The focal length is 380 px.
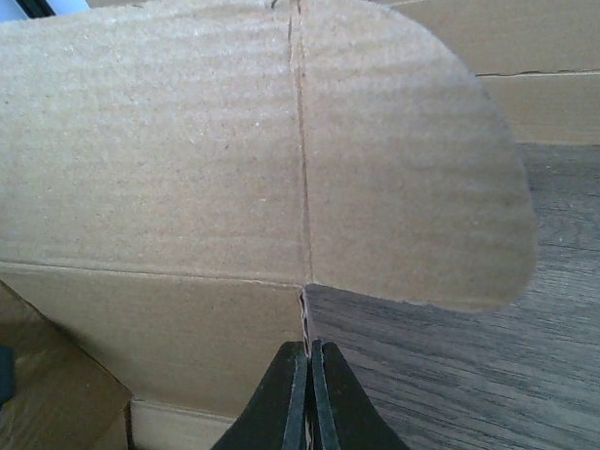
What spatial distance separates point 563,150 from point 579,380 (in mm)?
158

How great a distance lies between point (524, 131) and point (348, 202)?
25.1 cm

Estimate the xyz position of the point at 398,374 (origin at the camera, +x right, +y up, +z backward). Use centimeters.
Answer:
(5.1, -7.7, -19.6)

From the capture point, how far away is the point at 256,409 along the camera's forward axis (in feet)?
0.204

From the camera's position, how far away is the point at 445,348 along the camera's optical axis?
0.648ft

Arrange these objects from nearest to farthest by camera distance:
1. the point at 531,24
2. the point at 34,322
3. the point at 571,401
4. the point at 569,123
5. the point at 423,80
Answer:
the point at 423,80 < the point at 34,322 < the point at 571,401 < the point at 531,24 < the point at 569,123

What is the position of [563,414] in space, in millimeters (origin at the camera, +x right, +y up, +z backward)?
(117, -84, -166)

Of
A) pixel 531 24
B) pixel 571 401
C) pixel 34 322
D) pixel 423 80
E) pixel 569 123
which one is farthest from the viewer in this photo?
pixel 569 123

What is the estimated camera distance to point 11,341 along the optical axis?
0.385 ft

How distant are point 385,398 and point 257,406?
0.148m

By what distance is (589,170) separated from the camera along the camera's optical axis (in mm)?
242

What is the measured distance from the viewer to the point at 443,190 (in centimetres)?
6.4

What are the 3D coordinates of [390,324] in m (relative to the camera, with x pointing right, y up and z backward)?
(0.051, -0.056, -0.214)

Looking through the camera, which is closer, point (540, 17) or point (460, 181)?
point (460, 181)

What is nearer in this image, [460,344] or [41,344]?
[41,344]

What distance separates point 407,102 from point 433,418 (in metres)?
0.168

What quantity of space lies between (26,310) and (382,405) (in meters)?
0.158

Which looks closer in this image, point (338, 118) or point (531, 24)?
point (338, 118)

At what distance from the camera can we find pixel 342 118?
0.219 feet

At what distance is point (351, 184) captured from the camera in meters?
0.070

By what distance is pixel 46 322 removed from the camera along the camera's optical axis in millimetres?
123

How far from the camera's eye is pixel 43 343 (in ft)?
0.406

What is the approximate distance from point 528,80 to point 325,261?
0.235 metres
